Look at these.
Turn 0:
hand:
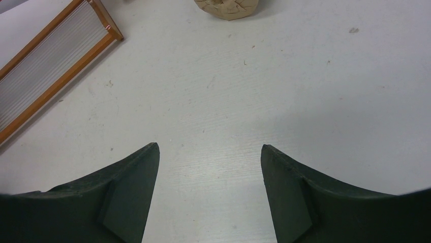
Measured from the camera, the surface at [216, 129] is 312 mm away.
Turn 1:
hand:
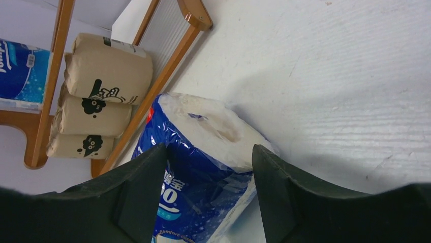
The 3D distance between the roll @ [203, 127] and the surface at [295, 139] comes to 80 mm.
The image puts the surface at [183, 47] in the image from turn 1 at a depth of 299 mm.
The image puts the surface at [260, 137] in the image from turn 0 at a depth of 287 mm.
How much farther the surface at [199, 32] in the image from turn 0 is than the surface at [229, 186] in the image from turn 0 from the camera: 87 mm.
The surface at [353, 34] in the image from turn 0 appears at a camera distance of 283 mm.
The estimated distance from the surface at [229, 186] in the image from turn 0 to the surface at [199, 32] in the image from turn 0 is 255 mm.
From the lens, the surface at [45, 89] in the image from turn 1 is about 348 mm away.
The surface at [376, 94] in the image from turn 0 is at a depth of 255 mm.
